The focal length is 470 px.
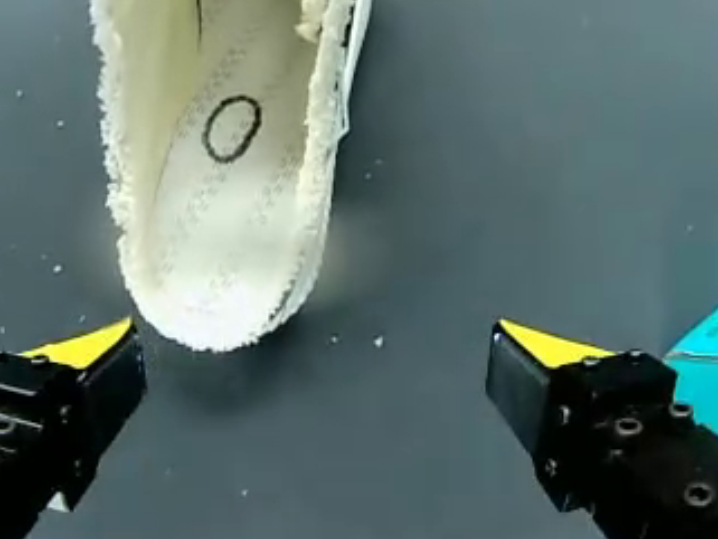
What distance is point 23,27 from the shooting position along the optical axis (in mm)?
184

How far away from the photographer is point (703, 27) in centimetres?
26.6

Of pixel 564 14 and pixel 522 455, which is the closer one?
pixel 522 455

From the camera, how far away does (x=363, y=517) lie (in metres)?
0.202

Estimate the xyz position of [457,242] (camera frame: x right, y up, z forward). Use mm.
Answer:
(46, 12, 217)

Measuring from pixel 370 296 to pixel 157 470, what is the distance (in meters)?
0.127

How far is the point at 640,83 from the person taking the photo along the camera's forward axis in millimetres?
245

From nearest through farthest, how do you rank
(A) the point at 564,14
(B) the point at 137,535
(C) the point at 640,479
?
1. (C) the point at 640,479
2. (B) the point at 137,535
3. (A) the point at 564,14

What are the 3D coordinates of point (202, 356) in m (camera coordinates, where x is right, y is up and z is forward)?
(-0.066, -0.040, 0.195)

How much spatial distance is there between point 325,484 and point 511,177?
6.68 inches

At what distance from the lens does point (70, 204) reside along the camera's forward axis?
0.614 feet

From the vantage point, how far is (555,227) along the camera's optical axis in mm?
226

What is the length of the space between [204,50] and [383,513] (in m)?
0.232

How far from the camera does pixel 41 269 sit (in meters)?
0.184

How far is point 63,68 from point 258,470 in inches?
8.53

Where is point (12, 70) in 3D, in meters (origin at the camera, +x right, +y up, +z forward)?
(-0.184, 0.096, 0.183)

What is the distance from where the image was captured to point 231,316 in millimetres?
166

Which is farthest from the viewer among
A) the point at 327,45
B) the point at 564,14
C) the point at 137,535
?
the point at 564,14

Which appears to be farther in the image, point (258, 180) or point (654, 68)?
point (654, 68)

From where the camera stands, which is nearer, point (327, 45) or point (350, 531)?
point (327, 45)

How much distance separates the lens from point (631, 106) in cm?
24.2

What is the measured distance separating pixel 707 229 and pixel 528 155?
14.8 cm

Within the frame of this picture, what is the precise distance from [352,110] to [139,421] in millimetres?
175
